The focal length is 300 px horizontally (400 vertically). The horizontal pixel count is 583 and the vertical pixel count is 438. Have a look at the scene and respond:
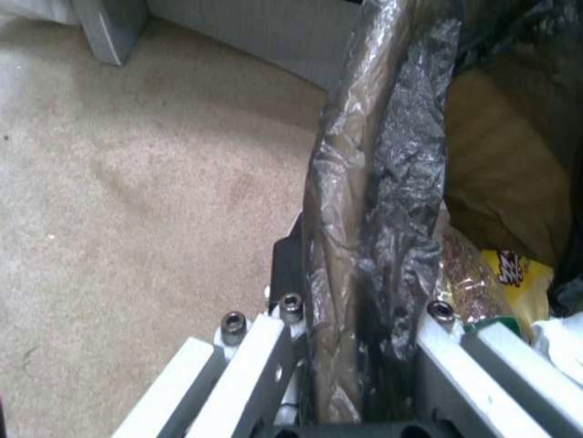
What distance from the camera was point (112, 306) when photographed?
0.416 metres

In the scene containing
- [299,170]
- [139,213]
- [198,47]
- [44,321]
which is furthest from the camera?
[198,47]

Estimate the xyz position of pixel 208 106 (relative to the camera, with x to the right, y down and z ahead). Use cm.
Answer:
(-16.3, -17.3, 58.8)

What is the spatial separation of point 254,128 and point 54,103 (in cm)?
36.9

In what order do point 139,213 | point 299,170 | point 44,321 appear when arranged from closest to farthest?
point 44,321
point 139,213
point 299,170

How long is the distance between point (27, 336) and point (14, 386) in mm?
47

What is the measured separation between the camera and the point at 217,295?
0.445 metres

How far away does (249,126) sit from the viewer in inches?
22.97

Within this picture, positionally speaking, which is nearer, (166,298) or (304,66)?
(166,298)

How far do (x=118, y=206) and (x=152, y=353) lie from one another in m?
0.195

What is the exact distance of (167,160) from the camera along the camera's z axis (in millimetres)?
526

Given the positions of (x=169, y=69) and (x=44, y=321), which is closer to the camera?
(x=44, y=321)

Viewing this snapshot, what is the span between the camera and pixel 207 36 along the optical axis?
665mm

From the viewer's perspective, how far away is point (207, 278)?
1.486 feet

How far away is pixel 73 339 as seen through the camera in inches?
15.48

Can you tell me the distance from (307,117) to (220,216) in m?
0.246

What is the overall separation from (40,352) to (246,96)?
46.2 centimetres

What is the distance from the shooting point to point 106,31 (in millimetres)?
548

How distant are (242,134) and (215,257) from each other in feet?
0.657

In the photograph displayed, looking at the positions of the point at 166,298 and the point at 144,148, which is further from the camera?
the point at 144,148

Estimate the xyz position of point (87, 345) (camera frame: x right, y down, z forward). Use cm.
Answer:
(-27.2, 12.3, 39.3)

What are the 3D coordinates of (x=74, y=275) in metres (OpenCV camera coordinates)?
(-0.315, 0.057, 0.427)

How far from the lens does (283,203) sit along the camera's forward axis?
20.65 inches
